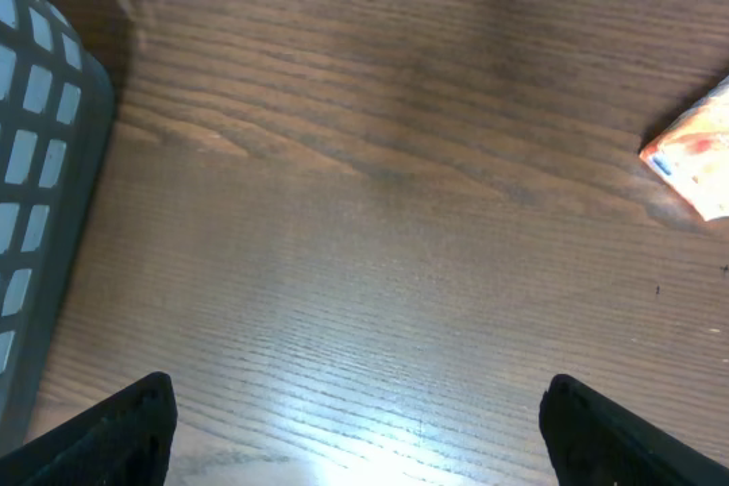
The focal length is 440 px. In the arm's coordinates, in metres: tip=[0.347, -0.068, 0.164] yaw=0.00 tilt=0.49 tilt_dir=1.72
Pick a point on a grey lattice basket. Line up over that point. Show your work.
Grey lattice basket: pixel (15, 85)
Going straight down, the gripper lands at: (377, 307)
Offset right in the image ≈ -0.164 m
Offset up in the image ≈ 0.108 m
Image right, in the arm's axes = (cos(yaw), sin(yaw)) = (cos(0.00), sin(0.00)) = (1.000, 0.000)
Image up, in the arm's axes = (-sin(yaw), cos(yaw)) = (0.000, 1.000)
Move = offset right * image right + offset up * image up = -0.164 * (1.000, 0.000) + 0.108 * (0.000, 1.000) = (-0.164, 0.108) m
New position = tip + move = (0.347, -0.068) + (-0.164, 0.108) = (0.183, 0.040) m
Length of the move = sqrt((-0.164)^2 + 0.108^2) = 0.196 m
Lined up already (within 0.02 m)? 0.196 >= 0.02, so no
